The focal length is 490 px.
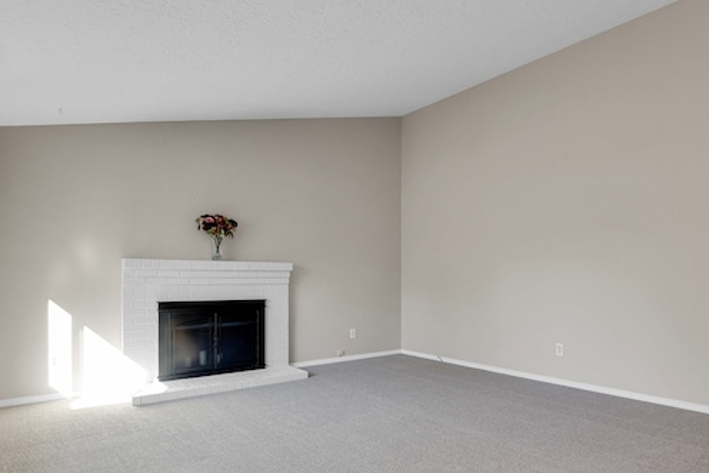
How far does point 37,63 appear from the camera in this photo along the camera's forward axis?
3.15 m

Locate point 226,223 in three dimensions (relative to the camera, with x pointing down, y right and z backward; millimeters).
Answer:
(-127, -1329, -5272)

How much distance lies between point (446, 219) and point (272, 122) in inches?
94.7

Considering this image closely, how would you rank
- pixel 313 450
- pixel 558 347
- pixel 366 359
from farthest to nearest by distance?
pixel 366 359, pixel 558 347, pixel 313 450

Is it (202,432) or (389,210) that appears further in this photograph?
(389,210)

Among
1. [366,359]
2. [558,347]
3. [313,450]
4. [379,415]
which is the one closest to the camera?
[313,450]

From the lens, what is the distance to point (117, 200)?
4858mm

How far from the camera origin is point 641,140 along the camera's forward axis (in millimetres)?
4217

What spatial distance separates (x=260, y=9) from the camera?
3038 mm

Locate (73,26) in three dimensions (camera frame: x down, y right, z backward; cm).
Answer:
(-110, -147, -276)

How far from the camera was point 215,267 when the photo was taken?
5233mm

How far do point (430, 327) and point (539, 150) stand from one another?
8.45 ft

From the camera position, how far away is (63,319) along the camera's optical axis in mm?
4513

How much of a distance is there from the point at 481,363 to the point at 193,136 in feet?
13.2

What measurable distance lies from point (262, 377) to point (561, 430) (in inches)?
113

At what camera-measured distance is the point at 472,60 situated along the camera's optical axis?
4.90 m

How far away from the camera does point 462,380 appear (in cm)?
491

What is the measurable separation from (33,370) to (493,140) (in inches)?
198

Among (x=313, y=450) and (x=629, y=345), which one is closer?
(x=313, y=450)

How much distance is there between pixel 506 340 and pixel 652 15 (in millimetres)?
3362

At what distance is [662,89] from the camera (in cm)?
410

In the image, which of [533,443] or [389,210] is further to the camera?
[389,210]

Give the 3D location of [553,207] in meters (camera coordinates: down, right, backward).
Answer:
(-0.29, 2.02, -4.88)
